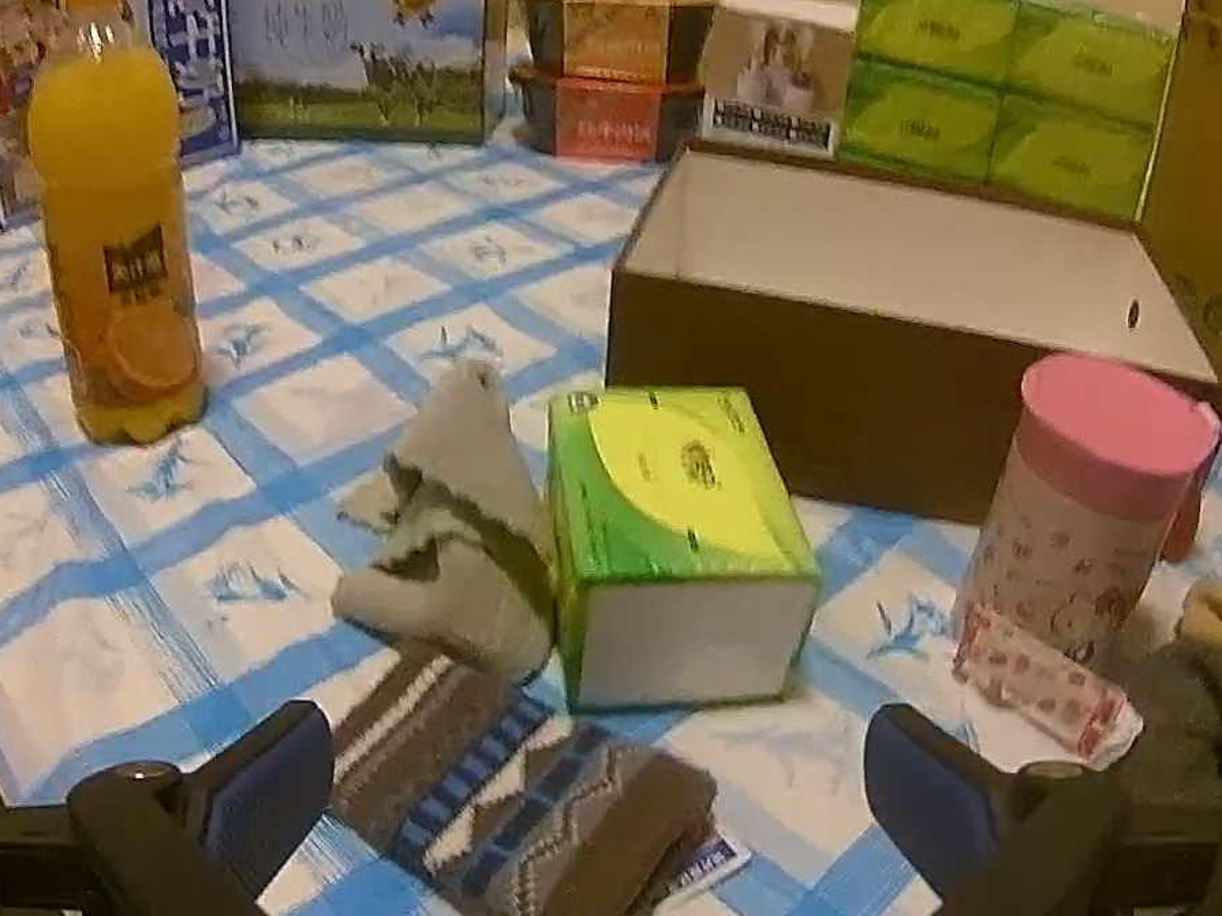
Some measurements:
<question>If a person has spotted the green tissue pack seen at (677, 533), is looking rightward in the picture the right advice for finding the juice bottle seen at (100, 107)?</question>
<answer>No</answer>
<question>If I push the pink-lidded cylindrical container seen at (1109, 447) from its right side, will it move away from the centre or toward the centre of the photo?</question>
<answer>Toward the centre</answer>
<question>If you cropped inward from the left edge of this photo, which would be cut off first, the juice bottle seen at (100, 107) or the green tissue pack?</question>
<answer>The juice bottle</answer>
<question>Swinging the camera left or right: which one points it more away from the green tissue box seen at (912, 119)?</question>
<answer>Left</answer>
